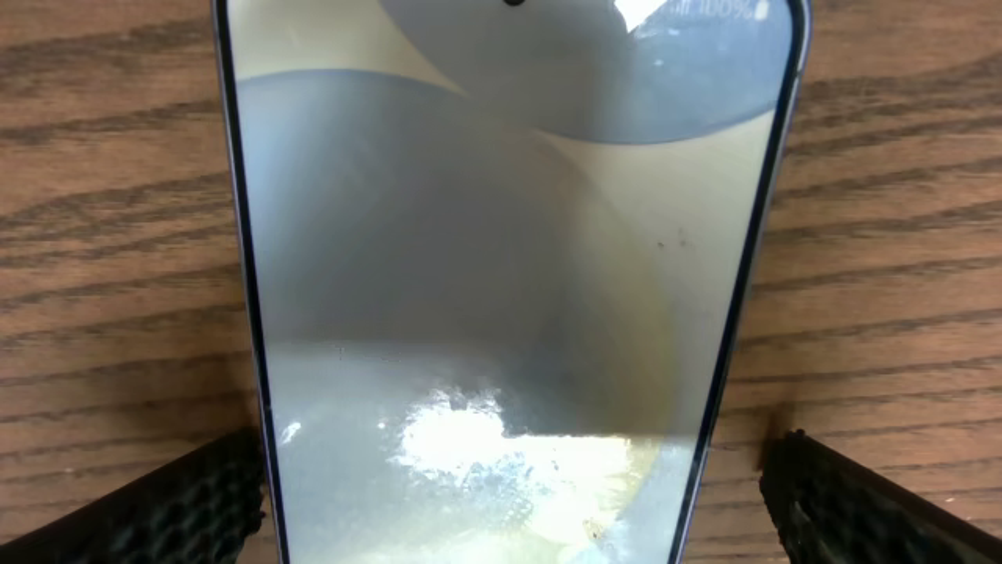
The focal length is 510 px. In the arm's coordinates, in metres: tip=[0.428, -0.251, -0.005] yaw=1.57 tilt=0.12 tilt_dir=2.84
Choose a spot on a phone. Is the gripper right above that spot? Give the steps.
Phone: at (506, 154)
Going straight down, the gripper lands at: (497, 463)
Gap right in the image ≈ 0.001 m
Gap up in the image ≈ 0.056 m
Image right, in the arm's axes = (cos(yaw), sin(yaw)) = (cos(1.57), sin(1.57)) = (0.001, 1.000)
Image up, in the arm's axes = (-sin(yaw), cos(yaw)) = (-1.000, 0.001)
Move = gap right × image right + gap up × image up = 0.001 × (0.001, 1.000) + 0.056 × (-1.000, 0.001) = (-0.056, 0.001) m
Target = tip + move = (0.428, -0.251) + (-0.056, 0.001) = (0.372, -0.250) m
Distance to move = √((-0.056)² + 0.001²) = 0.056 m
Lined up (within 0.02 m)? 0.056 ≥ 0.02, so no
